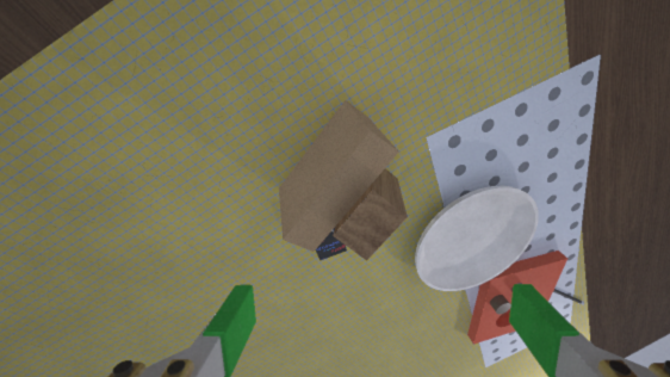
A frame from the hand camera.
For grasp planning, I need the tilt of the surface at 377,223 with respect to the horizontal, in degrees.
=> 24°
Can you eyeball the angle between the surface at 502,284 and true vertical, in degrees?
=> 90°
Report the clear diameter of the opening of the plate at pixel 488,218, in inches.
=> 7 inches
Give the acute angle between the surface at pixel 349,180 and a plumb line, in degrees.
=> 90°
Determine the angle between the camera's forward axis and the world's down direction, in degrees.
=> 35°
